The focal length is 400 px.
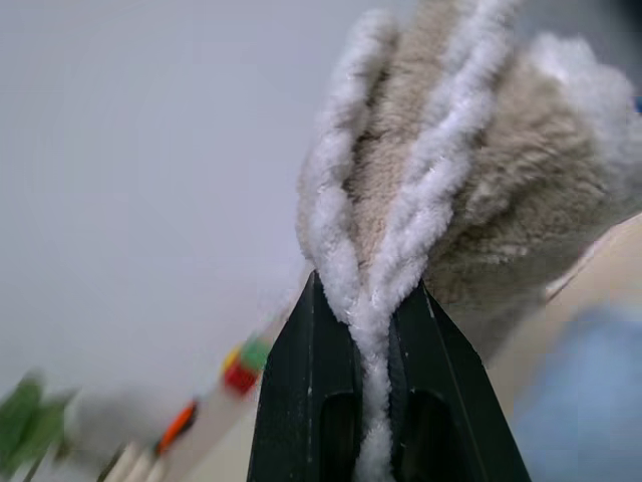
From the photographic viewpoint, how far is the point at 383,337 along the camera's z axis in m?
0.07

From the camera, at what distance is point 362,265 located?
0.240 ft

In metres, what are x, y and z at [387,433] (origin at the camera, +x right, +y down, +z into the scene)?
(0.012, 0.032, 0.064)

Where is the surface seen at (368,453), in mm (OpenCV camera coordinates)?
(9, 35, 64)

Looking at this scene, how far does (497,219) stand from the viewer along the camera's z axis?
0.08 meters

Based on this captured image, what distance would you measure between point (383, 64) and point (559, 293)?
0.817ft

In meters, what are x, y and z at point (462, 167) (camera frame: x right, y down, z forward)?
(0.027, -0.013, 0.073)

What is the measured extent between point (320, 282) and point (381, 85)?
44 mm

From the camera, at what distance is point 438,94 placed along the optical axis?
7.9 centimetres

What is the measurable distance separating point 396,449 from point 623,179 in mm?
66

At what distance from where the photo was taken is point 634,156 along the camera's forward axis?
0.08 metres

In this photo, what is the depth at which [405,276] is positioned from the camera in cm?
7.0

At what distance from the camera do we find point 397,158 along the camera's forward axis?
79 millimetres

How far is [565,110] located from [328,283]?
0.180 feet

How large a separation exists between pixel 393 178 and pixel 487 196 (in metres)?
0.02

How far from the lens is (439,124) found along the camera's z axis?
0.08 metres

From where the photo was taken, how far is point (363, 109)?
8.1 centimetres
